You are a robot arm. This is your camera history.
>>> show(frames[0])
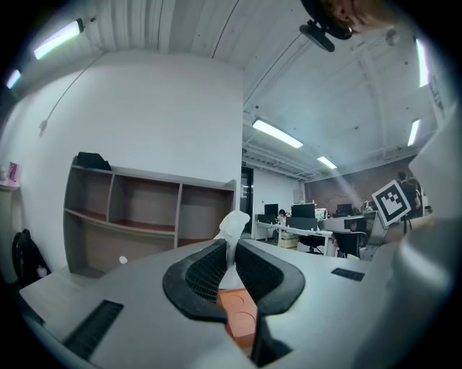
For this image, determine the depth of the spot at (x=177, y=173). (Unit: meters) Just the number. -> 0.55
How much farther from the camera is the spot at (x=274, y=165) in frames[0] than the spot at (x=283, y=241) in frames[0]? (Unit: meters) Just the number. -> 1.34
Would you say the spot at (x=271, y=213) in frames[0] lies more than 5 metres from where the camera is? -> No
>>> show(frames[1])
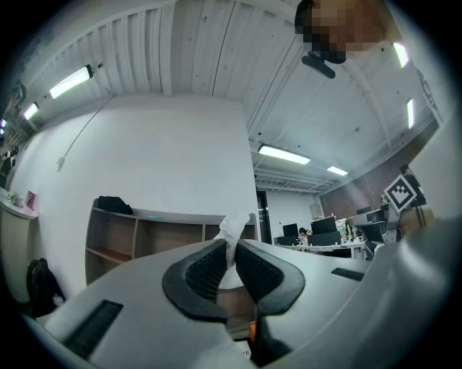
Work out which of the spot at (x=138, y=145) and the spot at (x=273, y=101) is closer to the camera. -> spot at (x=138, y=145)
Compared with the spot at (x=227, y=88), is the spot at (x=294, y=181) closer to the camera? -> No
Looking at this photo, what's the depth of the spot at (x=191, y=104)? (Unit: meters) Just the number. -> 1.01
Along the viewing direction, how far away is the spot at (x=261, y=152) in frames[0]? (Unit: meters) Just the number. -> 2.76
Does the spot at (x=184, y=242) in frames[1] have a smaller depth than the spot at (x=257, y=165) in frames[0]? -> Yes
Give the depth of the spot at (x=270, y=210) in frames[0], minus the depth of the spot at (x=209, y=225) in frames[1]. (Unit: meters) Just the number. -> 2.48
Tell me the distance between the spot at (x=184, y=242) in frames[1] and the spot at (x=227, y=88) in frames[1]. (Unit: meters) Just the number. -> 1.70
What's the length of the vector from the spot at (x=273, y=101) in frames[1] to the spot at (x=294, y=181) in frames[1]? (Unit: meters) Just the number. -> 2.93
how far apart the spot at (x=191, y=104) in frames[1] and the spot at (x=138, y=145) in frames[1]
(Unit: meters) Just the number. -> 0.75
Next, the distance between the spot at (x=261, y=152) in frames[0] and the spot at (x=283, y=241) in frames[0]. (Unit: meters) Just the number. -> 2.34
